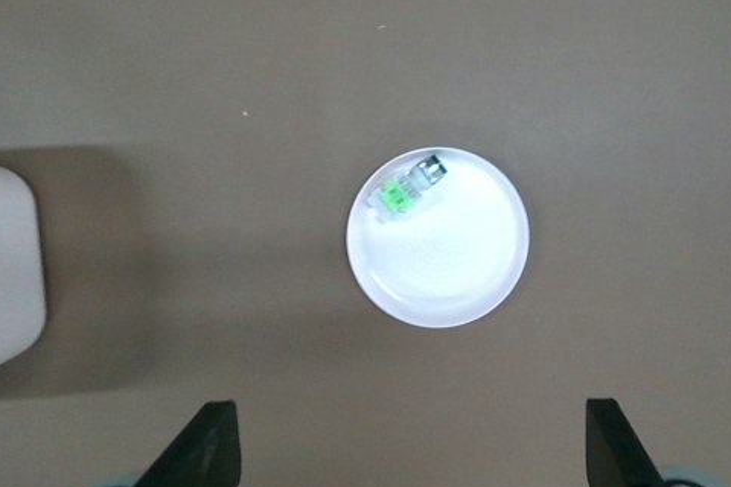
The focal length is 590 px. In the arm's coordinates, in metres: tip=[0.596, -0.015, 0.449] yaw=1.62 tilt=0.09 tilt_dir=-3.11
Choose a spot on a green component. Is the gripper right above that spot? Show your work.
Green component: pixel (395, 195)
Where the gripper would land: (436, 240)
Offset right in the image ~ -0.039 m
Offset up in the image ~ 0.048 m
Image right, in the arm's axes = (cos(yaw), sin(yaw)) = (cos(1.62), sin(1.62)) = (-0.049, 0.999)
Image up, in the arm's axes = (-sin(yaw), cos(yaw)) = (-0.999, -0.049)
Move = offset right * image right + offset up * image up = -0.039 * (-0.049, 0.999) + 0.048 * (-0.999, -0.049) = (-0.046, -0.041) m
New position = tip + move = (0.596, -0.015) + (-0.046, -0.041) = (0.550, -0.056) m
Distance to move = sqrt((-0.046)**2 + (-0.041)**2) = 0.062 m
Lined up (within 0.02 m)? 0.062 >= 0.02, so no
